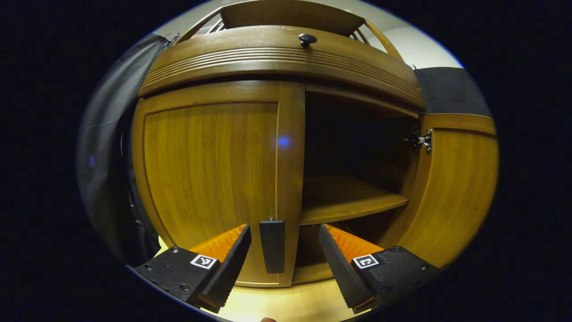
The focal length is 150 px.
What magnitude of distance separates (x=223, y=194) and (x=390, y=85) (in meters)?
0.31

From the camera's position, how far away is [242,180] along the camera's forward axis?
170 millimetres

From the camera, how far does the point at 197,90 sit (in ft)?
0.44

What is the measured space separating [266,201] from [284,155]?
0.241ft

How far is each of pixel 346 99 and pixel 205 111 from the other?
194mm

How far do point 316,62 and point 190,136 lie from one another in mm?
193

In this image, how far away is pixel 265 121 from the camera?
0.519 feet

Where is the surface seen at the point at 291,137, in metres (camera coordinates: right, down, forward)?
(0.006, -0.032, 0.165)

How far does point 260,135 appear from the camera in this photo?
0.16 meters

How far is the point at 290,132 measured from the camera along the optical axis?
0.16 metres

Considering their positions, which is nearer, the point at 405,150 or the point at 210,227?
the point at 210,227

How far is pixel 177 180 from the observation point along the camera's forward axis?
0.16 metres

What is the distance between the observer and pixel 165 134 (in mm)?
142

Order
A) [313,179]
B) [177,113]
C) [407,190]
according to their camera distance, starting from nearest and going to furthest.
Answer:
[177,113]
[407,190]
[313,179]

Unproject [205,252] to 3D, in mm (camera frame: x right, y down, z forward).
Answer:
(-62, 80, 77)

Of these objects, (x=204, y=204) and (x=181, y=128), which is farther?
(x=204, y=204)

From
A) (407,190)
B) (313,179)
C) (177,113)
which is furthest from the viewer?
(313,179)

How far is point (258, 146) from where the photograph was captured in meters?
0.16

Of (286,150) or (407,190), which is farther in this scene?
(407,190)

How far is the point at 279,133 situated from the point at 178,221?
230mm

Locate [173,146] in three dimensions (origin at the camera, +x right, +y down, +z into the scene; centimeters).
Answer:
(-15.0, -2.3, 14.8)

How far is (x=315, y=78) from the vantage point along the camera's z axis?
0.483ft

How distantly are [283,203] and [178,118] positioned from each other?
7.55 inches
